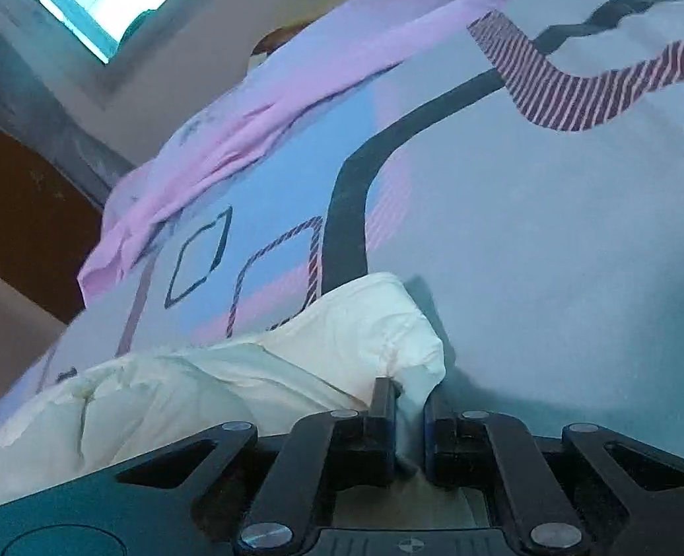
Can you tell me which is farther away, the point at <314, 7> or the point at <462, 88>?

The point at <314, 7>.

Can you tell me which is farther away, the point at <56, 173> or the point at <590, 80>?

The point at <56, 173>.

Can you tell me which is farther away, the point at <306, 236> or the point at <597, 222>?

The point at <306, 236>.

